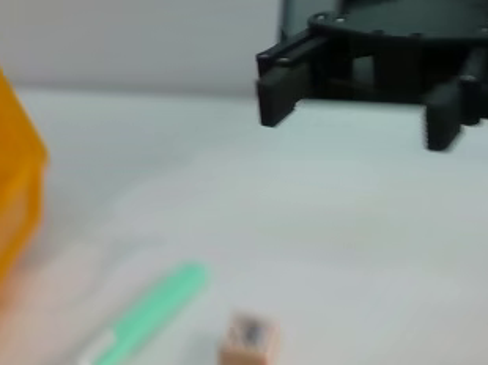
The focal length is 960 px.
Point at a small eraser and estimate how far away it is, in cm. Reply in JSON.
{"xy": [246, 350], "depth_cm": 42.7}
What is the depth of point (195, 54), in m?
0.817
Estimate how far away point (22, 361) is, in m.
0.441
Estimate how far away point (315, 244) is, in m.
0.557
